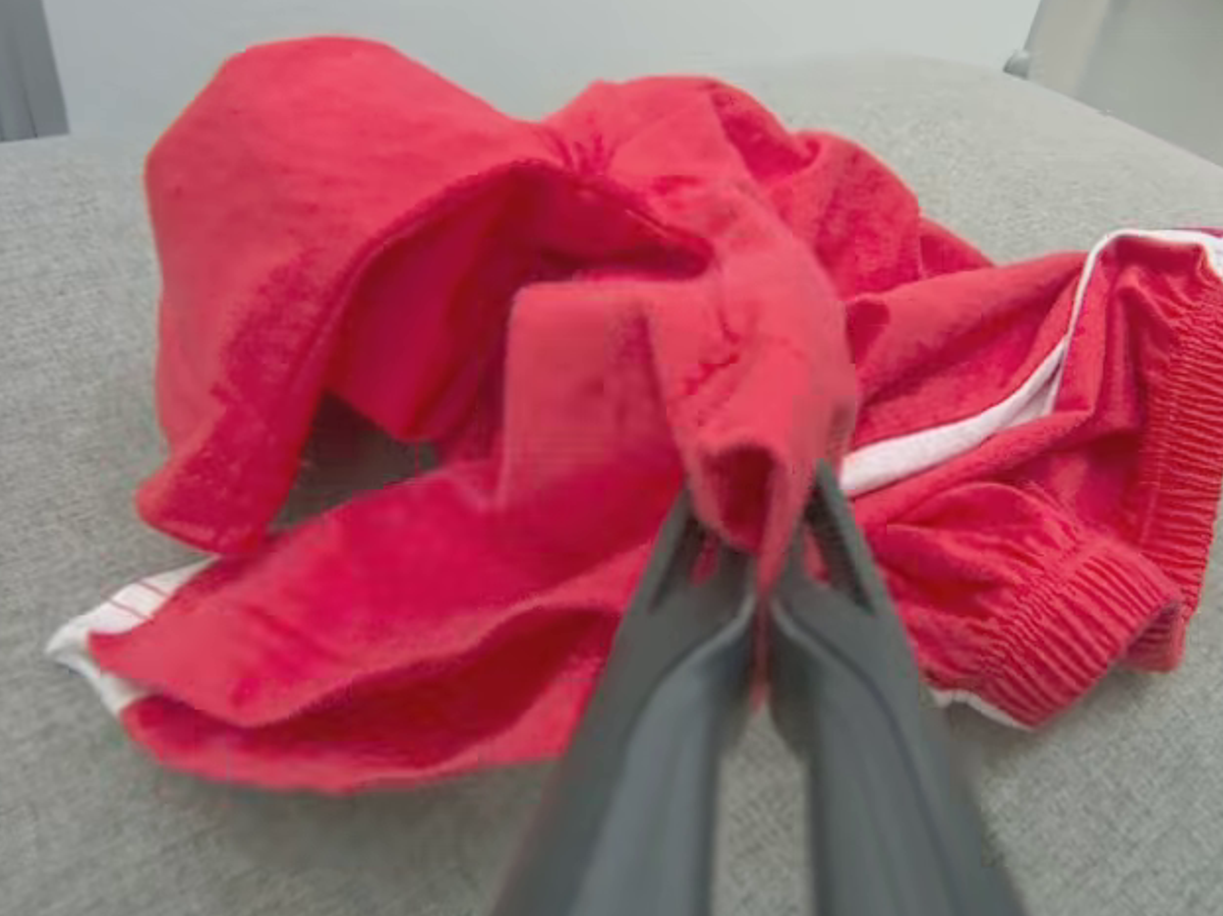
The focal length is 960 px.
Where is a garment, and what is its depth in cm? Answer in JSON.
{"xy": [628, 297], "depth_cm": 12.5}
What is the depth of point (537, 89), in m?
0.75
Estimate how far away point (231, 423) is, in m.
0.15
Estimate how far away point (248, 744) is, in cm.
14.0
